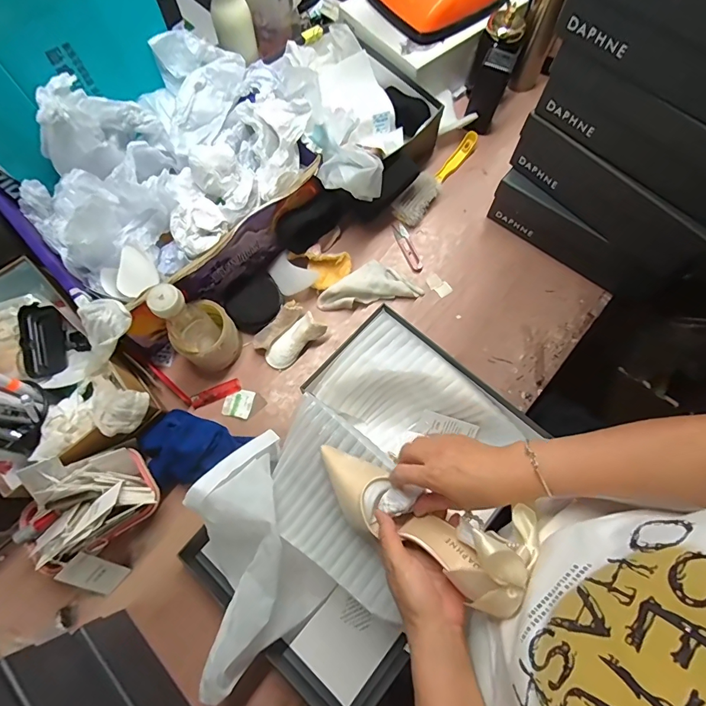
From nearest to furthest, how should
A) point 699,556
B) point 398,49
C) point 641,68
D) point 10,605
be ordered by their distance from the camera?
point 699,556 → point 641,68 → point 10,605 → point 398,49

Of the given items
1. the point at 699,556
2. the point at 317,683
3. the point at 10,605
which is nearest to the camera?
the point at 699,556

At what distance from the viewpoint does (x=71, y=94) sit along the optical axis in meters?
0.521

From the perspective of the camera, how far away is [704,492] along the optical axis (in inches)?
13.07

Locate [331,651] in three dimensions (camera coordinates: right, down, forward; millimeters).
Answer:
(-29, 399, 546)

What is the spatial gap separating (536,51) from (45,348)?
1.003 meters

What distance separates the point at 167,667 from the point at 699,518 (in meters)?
0.614

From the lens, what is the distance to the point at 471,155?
803 millimetres

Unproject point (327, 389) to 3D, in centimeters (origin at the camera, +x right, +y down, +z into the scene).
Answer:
(-3.7, 5.3, 58.3)

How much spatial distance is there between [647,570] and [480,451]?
0.181 meters

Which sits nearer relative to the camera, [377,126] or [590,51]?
[590,51]

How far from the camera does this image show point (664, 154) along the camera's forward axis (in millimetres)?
483

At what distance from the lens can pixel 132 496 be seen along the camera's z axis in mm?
515

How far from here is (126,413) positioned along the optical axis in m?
0.532

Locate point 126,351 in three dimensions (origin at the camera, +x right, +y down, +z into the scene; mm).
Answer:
(-333, -2, 600)

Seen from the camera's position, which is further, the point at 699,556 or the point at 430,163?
the point at 430,163

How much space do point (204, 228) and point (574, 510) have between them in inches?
21.98

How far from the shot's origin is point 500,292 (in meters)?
0.704

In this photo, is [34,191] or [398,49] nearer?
[34,191]

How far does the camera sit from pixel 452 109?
805 millimetres

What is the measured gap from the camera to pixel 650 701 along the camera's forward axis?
201mm

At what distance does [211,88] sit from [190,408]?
0.483m

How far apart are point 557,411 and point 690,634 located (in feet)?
1.452
